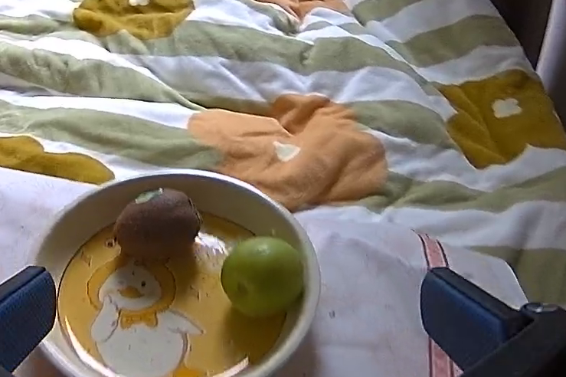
[request] If the brown kiwi were picked up and set down at the green apple, which way would it have moved across the image: left or right?
[reply] right
[request] Is the brown kiwi too wide for gripper fingers that max out at 2 inches? Yes or no?
[reply] Yes
[request] Considering the gripper fingers open to 0.9 inches, is the green apple narrow enough to fit between them? Yes or no?
[reply] No
